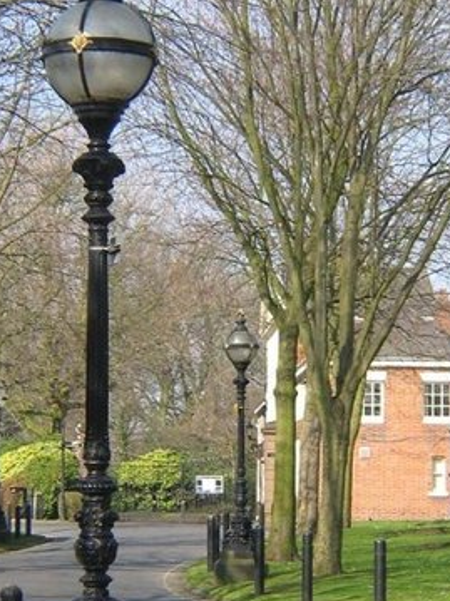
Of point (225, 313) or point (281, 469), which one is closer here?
point (281, 469)

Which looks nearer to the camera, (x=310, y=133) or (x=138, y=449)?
(x=310, y=133)

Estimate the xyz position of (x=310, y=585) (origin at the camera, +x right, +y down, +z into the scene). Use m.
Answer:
(1.13, 3.76, 22.04)

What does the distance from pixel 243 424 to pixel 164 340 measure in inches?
1632

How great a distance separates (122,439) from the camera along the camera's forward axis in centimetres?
7669

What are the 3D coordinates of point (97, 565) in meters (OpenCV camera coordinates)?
(-0.69, 1.43, 9.04)

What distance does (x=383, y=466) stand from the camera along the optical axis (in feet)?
204

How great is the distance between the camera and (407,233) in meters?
30.7

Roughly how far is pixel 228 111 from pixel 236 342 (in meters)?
3.89

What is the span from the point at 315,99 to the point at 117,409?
49193mm

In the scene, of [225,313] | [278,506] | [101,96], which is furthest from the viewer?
[225,313]

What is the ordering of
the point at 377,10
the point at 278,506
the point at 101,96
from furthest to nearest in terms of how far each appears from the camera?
the point at 278,506, the point at 377,10, the point at 101,96

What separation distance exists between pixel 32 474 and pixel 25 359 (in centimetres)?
460

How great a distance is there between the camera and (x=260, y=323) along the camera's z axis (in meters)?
61.3

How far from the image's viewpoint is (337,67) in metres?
26.7

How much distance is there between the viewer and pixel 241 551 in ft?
90.4

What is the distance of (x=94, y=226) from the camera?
9.45 meters

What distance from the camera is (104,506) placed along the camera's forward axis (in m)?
9.22

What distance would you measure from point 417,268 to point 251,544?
596 centimetres

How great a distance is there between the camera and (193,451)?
75.6 m

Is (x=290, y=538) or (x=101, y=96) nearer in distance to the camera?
(x=101, y=96)

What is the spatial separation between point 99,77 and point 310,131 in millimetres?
18056

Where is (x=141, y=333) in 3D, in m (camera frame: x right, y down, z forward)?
(-3.38, 1.35, 67.69)
